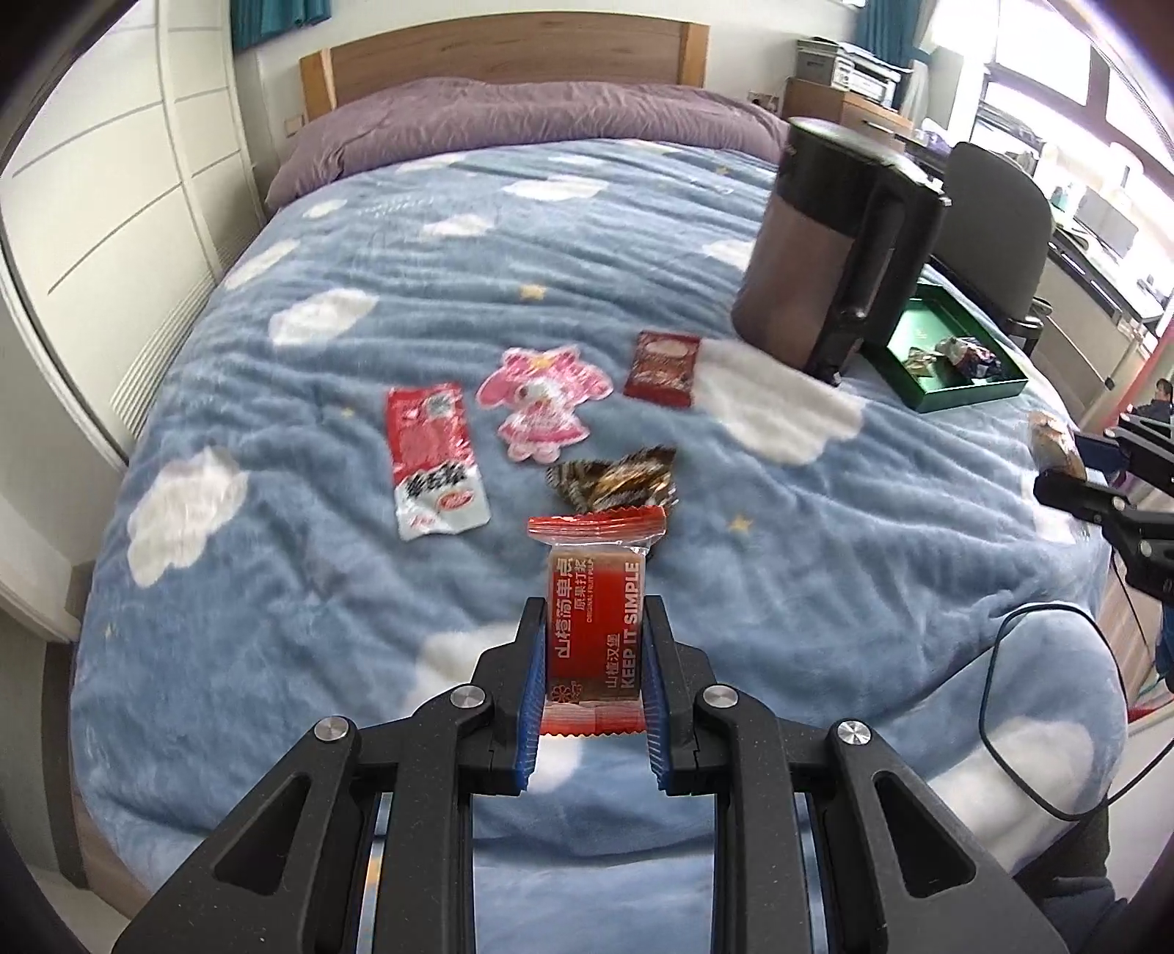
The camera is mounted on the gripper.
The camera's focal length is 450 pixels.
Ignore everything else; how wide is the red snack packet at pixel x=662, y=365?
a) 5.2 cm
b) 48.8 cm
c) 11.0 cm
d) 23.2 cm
a
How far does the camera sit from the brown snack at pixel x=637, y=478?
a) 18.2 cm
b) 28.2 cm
b
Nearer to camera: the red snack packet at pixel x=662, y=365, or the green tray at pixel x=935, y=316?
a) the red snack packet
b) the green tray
a
